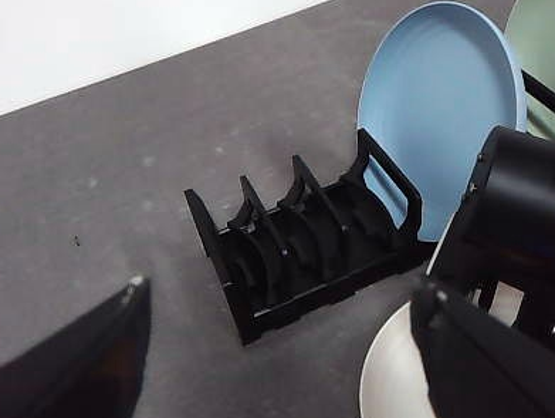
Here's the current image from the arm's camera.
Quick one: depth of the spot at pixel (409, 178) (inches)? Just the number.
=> 23.1
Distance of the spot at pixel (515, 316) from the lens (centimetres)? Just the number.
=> 33.2
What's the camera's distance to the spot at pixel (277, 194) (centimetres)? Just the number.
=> 65.6
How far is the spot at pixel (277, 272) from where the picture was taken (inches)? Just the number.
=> 22.2
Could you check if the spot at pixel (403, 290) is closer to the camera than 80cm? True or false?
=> true
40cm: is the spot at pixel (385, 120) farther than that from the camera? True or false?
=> true
